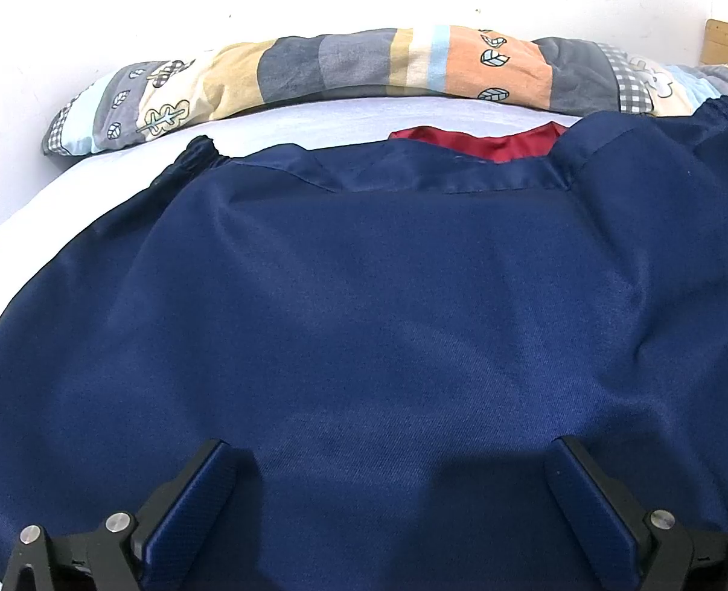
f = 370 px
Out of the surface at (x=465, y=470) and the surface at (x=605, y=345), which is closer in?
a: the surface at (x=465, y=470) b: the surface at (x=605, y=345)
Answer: a
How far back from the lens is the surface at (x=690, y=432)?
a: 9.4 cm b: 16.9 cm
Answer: a
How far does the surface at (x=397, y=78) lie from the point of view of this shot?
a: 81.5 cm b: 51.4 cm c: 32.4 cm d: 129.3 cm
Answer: b
